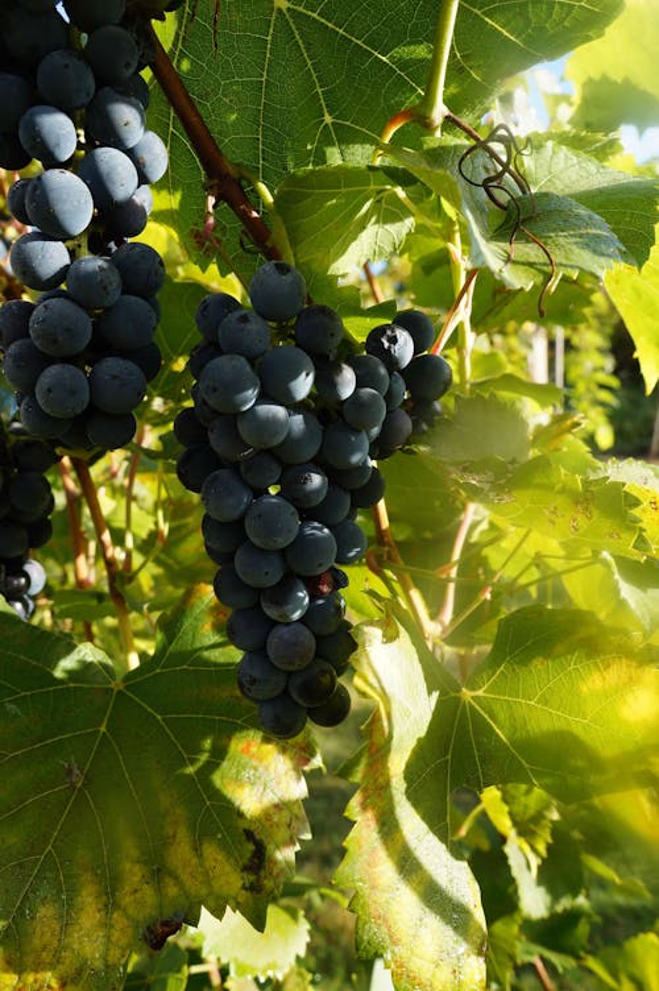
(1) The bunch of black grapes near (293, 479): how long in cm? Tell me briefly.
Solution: Estimated 12.6 cm.
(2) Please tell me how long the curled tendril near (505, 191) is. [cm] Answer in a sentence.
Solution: I'd put the curled tendril near (505, 191) at 5.4 cm.
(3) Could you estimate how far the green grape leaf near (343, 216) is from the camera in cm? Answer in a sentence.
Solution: That's 37.0 cm.
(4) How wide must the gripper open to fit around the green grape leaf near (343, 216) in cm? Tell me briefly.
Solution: The green grape leaf near (343, 216): about 3.7 cm.
